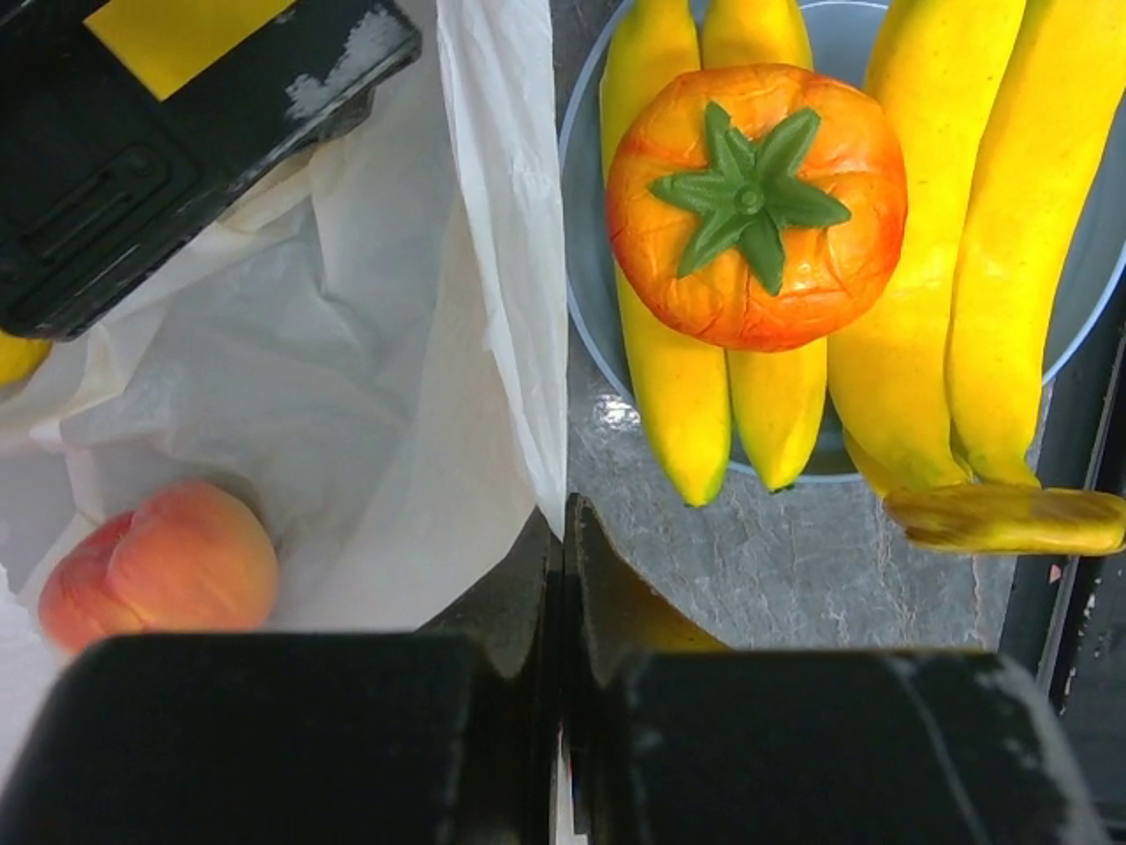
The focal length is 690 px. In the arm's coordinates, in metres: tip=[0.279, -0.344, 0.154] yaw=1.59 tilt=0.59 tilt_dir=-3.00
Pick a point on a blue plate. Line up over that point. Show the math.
Blue plate: pixel (841, 48)
Spot straight below the gripper: (598, 370)
Offset right in the picture ≈ 0.086 m
Offset up in the picture ≈ 0.118 m
Picture right, in the arm's axes = (cos(yaw), sin(yaw)) = (cos(1.59), sin(1.59)) = (-0.019, 1.000)
Picture up, in the arm's axes = (-sin(yaw), cos(yaw)) = (-1.000, -0.019)
Move = offset right · picture right + offset up · picture up = 0.086 · (-0.019, 1.000) + 0.118 · (-1.000, -0.019) = (-0.120, 0.084) m
Goal = tip + move = (0.279, -0.344) + (-0.120, 0.084) = (0.159, -0.260) m
Distance to move = √((-0.120)² + 0.084²) = 0.146 m
Lined up to begin with (within 0.02 m)? 0.146 ≥ 0.02, so no
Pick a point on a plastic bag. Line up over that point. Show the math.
Plastic bag: pixel (345, 356)
Spot straight below the gripper: (598, 370)
Offset right in the picture ≈ -0.100 m
Offset up in the picture ≈ 0.008 m
Picture right, in the arm's axes = (cos(yaw), sin(yaw)) = (cos(1.59), sin(1.59)) = (-0.019, 1.000)
Picture up, in the arm's axes = (-sin(yaw), cos(yaw)) = (-1.000, -0.019)
Move = offset right · picture right + offset up · picture up = -0.100 · (-0.019, 1.000) + 0.008 · (-1.000, -0.019) = (-0.006, -0.100) m
Goal = tip + move = (0.279, -0.344) + (-0.006, -0.100) = (0.273, -0.444) m
Distance to move = √((-0.006)² + (-0.100)²) = 0.100 m
Lined up to begin with (within 0.02 m)? 0.100 ≥ 0.02, so no
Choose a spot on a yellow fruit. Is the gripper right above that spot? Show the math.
Yellow fruit: pixel (1065, 78)
Spot straight below the gripper: (598, 370)
Offset right in the picture ≈ 0.127 m
Offset up in the picture ≈ 0.096 m
Picture right, in the arm's axes = (cos(yaw), sin(yaw)) = (cos(1.59), sin(1.59)) = (-0.019, 1.000)
Picture up, in the arm's axes = (-sin(yaw), cos(yaw)) = (-1.000, -0.019)
Move = offset right · picture right + offset up · picture up = 0.127 · (-0.019, 1.000) + 0.096 · (-1.000, -0.019) = (-0.098, 0.125) m
Goal = tip + move = (0.279, -0.344) + (-0.098, 0.125) = (0.181, -0.219) m
Distance to move = √((-0.098)² + 0.125²) = 0.159 m
Lined up (within 0.02 m)? 0.159 ≥ 0.02, so no
